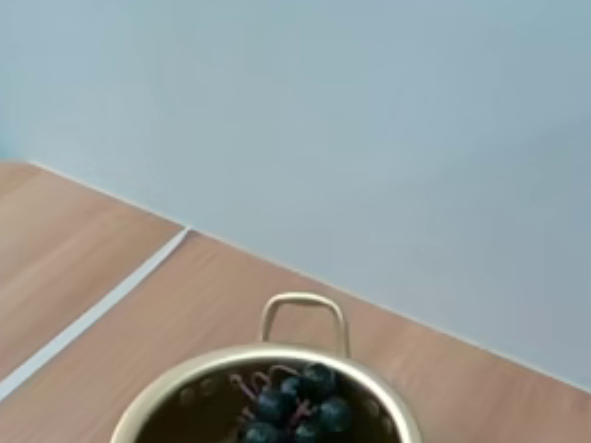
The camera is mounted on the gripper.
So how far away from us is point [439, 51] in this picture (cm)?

The depth is 51.3cm.

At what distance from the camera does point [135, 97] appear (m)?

0.684m from the camera.

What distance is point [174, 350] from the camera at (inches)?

That's 24.5in.

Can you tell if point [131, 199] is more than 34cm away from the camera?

Yes

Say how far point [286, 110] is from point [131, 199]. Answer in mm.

About 210mm apart.

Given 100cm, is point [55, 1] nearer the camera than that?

Yes

